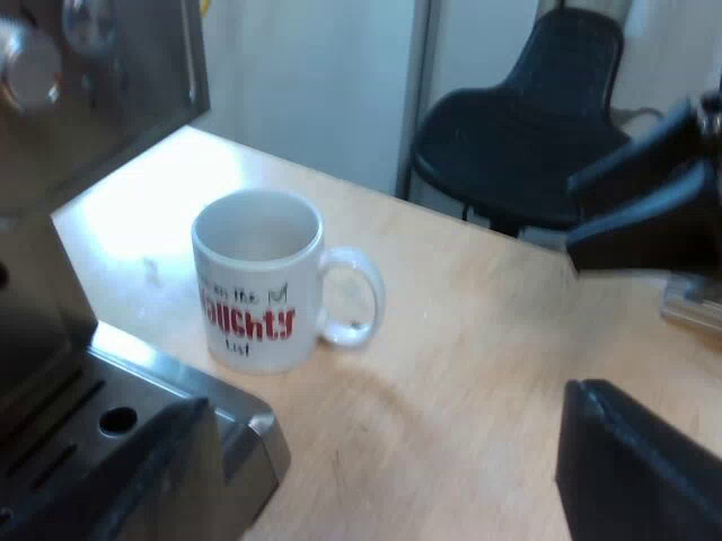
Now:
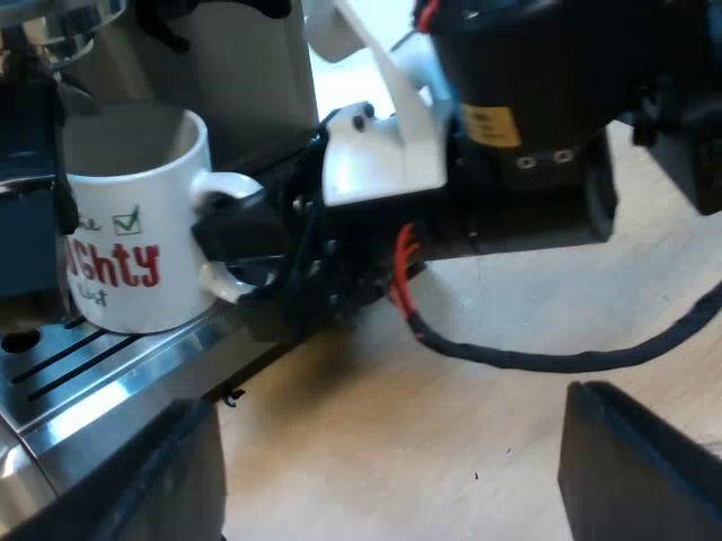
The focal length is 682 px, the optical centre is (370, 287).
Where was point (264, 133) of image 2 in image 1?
[15, 366]
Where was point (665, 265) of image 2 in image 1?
[543, 425]
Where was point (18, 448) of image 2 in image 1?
out of view
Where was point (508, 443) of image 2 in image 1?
out of view
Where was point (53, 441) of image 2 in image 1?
out of view
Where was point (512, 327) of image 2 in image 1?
out of view
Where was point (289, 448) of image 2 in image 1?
out of view
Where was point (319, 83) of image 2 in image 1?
[96, 210]
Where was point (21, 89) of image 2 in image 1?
out of view
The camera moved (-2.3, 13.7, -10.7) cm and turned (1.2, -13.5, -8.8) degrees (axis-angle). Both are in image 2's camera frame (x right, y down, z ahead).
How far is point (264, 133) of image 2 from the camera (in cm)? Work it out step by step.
Match in image 1: (15, 366)
Lens distortion: small
Without the rotation = (15, 366) rotated by (-1.2, 13.5, 8.8) degrees = (191, 334)
Shift in y = 334 - 133 = 201 px
Pixels from centre = 334 - 287 = 47 px
Depth = (focal length * move down - pixels from centre * move ahead) / shift = (682 * 13.7 - 47 * (-10.7)) / 201 = (9343.4 - (-502.9)) / 201 = 9846.3 / 201 = 49.0 cm
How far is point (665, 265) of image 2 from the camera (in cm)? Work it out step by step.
Match in image 1: (543, 425)
Lens distortion: small
Without the rotation = (543, 425) rotated by (-1.2, 13.5, 8.8) degrees = (702, 494)
Shift in y = 494 - 265 = 229 px
Pixels from centre = 494 - 287 = 207 px
Depth = (focal length * move down - pixels from centre * move ahead) / shift = (682 * 13.7 - 207 * (-10.7)) / 229 = (9343.4 - (-2214.9)) / 229 = 11558.3 / 229 = 50.5 cm
